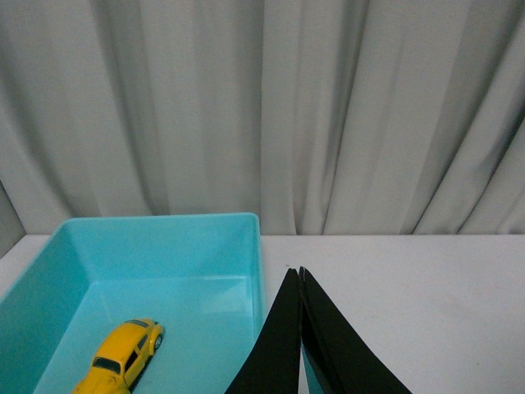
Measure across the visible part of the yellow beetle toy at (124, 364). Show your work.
Physical size ≈ 4.9 cm
Edge pixels: (98, 348), (140, 374)
Apparent size = √((140 − 98)² + (374 − 348)²) = 49 px
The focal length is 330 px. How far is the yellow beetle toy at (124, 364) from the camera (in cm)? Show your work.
Distance = focal length × physical size ÷ apparent size = 330 × 4.9 ÷ 49 = 33.0 cm
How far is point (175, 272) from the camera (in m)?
0.452
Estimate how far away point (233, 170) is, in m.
0.476
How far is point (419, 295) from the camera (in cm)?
44.9
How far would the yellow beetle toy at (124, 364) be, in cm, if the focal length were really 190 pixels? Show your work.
Distance = focal length × physical size ÷ apparent size = 190 × 4.9 ÷ 49 = 19.0 cm
